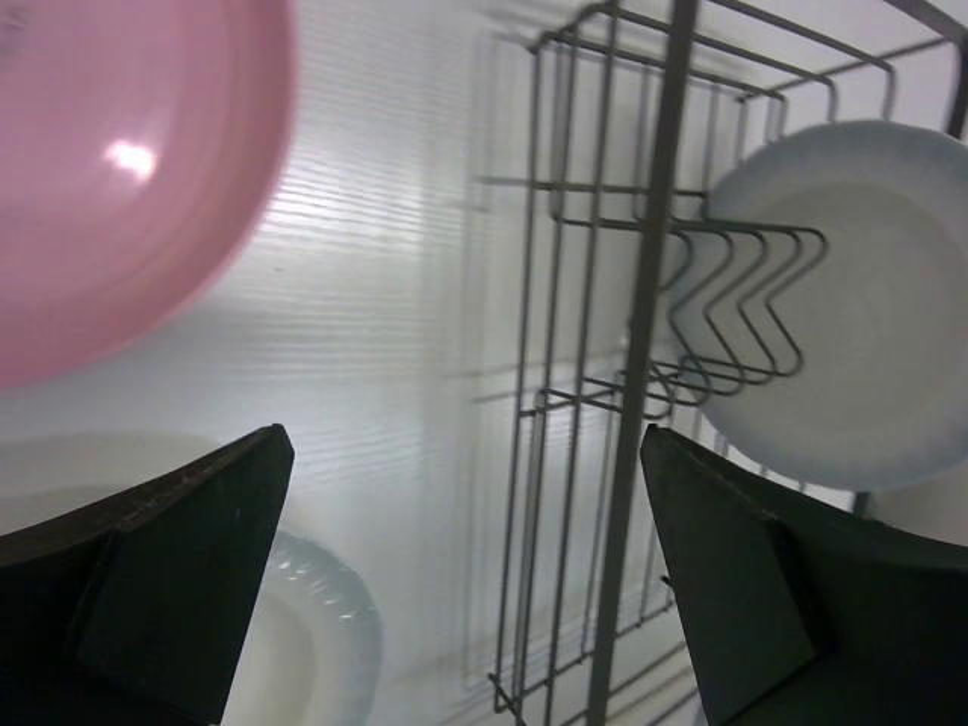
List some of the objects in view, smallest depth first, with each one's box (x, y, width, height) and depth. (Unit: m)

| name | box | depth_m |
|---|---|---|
| pink bowl | [0, 0, 296, 387] | 0.187 |
| white plate | [222, 531, 159, 195] | 0.265 |
| white plate | [703, 121, 265, 369] | 0.301 |
| black wire dish rack | [490, 0, 478, 726] | 0.319 |

